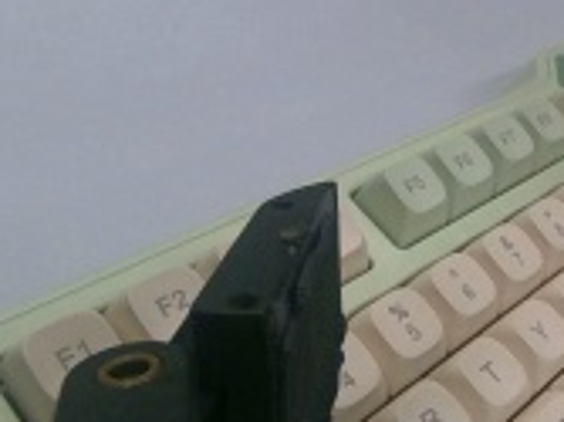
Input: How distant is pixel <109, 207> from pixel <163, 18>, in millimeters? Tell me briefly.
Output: The distance from pixel <163, 18> to pixel <109, 207> is 93 mm.
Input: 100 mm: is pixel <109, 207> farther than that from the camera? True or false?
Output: True
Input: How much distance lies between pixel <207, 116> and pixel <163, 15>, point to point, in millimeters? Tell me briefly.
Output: Going straight from pixel <207, 116> to pixel <163, 15> covers 55 mm.
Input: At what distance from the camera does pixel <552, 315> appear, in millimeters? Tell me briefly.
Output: Pixel <552, 315> has a depth from the camera of 161 mm.
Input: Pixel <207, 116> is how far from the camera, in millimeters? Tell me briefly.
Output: Pixel <207, 116> sits 240 mm from the camera.
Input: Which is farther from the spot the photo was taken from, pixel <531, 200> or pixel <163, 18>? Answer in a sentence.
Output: Comparing how far pixel <531, 200> and pixel <163, 18> are from the camera, the farther is pixel <163, 18>.
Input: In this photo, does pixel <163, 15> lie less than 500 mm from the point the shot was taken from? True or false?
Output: True
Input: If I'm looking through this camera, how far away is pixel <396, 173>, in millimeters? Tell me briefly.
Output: The photo places pixel <396, 173> at a depth of 175 mm.
